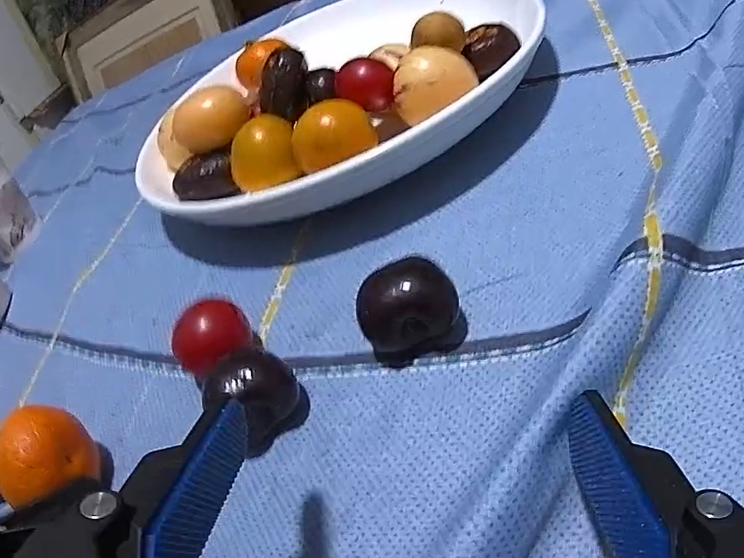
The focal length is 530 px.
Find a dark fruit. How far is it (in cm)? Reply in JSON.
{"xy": [408, 299], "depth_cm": 15.9}
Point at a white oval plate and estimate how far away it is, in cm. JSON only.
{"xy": [337, 33], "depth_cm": 37.1}
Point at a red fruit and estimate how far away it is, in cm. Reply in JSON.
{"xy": [209, 329], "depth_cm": 17.7}
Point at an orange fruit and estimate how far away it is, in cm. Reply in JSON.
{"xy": [43, 449], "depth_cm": 14.6}
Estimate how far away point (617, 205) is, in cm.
18.6
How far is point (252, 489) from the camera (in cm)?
15.4
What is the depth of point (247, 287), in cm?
22.5
